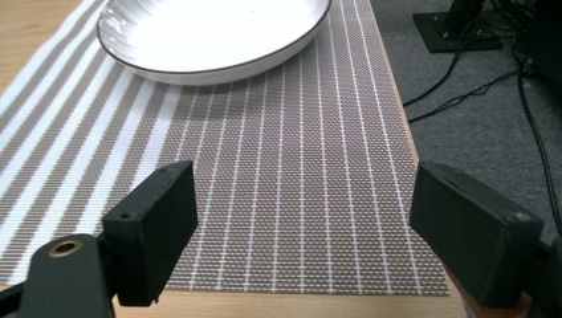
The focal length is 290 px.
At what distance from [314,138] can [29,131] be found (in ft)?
0.659

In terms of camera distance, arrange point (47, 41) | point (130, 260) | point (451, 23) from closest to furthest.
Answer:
1. point (130, 260)
2. point (47, 41)
3. point (451, 23)

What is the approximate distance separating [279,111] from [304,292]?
11.4 centimetres

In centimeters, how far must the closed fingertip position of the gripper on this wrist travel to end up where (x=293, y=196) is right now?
4.7

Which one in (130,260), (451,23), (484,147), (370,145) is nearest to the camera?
(130,260)

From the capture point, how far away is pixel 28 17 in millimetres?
305

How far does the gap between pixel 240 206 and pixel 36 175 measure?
13.5cm

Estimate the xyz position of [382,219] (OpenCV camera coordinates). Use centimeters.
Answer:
(5.2, 3.1, 14.6)

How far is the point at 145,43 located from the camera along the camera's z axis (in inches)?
9.47

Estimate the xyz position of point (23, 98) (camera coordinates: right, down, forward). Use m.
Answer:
(-0.202, -0.047, 0.225)

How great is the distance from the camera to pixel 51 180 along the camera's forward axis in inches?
6.95

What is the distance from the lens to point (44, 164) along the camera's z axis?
18.4 cm

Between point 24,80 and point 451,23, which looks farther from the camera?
point 451,23

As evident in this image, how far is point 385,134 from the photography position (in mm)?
177

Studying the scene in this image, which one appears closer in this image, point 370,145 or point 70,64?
point 370,145

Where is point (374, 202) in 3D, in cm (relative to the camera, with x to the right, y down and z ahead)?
(4.9, 2.3, 15.1)

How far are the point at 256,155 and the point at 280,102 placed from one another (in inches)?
1.85

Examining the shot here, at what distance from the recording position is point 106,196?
0.546 feet

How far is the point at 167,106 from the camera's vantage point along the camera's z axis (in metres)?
0.207

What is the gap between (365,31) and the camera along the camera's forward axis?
24.2 cm

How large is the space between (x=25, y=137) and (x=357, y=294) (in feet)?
0.778

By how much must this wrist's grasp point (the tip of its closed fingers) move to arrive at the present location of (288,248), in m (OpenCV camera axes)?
(-0.005, 0.037, 0.028)

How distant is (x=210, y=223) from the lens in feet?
0.498

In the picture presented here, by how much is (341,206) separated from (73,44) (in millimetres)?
284

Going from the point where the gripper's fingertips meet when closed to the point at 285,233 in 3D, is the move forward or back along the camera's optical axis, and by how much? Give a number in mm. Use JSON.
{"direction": "forward", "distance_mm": 33}

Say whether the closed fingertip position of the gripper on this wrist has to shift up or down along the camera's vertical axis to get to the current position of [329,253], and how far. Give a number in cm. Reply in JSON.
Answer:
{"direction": "down", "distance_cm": 3.9}

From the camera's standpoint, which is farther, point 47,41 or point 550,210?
point 550,210
